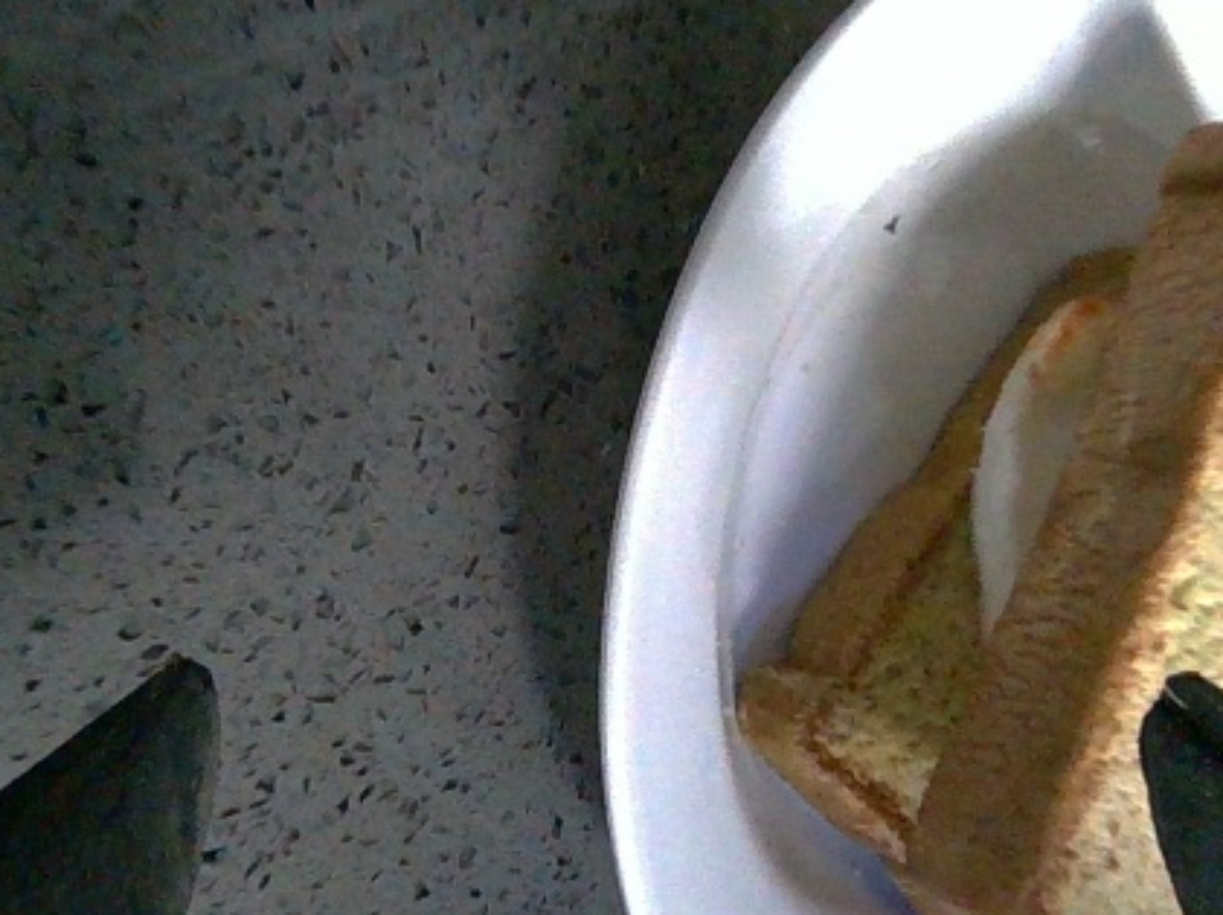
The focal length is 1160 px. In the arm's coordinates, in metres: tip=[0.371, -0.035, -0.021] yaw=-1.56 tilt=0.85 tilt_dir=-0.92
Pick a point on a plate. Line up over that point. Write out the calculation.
Plate: pixel (663, 620)
Spot straight below the gripper: (345, 611)
Gap right in the picture ≈ 0.028 m
Gap up in the picture ≈ 0.000 m
Picture right, in the arm's axes = (cos(yaw), sin(yaw)) = (cos(-1.56), sin(-1.56)) = (0.011, -1.000)
Picture up, in the arm's axes = (-sin(yaw), cos(yaw)) = (1.000, 0.011)
Move = gap right × picture right + gap up × picture up = 0.028 × (0.011, -1.000) + 0.000 × (1.000, 0.011) = (0.000, -0.028) m
Goal = tip + move = (0.371, -0.035) + (0.000, -0.028) = (0.371, -0.063) m
Distance to move = √(0.000² + (-0.028)²) = 0.028 m
Lined up already (within 0.02 m)? 0.028 ≥ 0.02, so no
